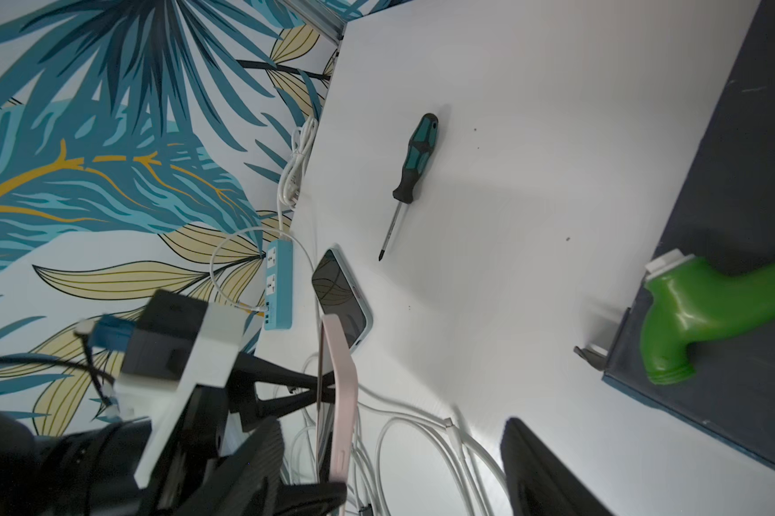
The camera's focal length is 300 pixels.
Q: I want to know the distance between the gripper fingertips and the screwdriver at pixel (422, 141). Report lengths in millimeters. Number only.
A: 314
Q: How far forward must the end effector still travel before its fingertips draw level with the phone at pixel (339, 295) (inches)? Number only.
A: 12.4
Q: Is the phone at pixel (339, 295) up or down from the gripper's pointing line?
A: down
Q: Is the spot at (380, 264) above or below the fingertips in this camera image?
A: above
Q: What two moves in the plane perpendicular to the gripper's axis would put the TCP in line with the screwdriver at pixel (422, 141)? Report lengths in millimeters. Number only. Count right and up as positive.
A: [34, 50]
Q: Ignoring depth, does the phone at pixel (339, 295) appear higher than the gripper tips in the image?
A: yes
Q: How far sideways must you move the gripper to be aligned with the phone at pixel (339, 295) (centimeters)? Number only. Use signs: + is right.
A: -7.9
